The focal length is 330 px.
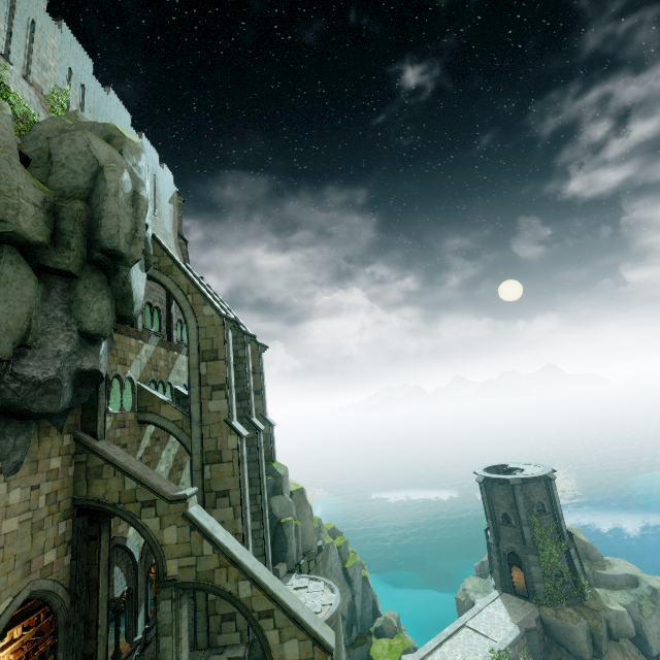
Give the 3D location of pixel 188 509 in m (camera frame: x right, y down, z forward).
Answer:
(-5.45, 6.92, 12.69)

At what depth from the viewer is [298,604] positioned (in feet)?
40.5

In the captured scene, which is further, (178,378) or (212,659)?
(178,378)

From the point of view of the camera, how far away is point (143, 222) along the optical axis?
43.4 ft

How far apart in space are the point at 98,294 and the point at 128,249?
2.01 metres

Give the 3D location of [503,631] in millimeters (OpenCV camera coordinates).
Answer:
(13197, 22909, 25062)

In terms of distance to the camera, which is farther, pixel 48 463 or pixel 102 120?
pixel 102 120

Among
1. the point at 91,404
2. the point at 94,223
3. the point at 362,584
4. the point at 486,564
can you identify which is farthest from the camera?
the point at 486,564

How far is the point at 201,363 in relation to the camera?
18188mm

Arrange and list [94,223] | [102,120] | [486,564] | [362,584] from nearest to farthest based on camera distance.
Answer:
[94,223] < [102,120] < [362,584] < [486,564]

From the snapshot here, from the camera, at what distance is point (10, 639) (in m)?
13.5

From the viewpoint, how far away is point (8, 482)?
413 inches

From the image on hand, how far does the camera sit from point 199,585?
12195 millimetres

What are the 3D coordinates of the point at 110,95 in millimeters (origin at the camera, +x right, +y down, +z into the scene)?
(-14122, -15119, 21266)

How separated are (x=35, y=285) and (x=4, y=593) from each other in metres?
9.46

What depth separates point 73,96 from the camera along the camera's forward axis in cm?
1773

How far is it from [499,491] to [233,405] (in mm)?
27198

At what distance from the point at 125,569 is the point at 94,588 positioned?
11.3 feet

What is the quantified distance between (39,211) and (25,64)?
10145 mm

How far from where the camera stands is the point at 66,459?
42.0 ft

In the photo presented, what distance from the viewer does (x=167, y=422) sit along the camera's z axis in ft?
57.5

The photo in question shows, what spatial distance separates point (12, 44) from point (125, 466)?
1862 cm
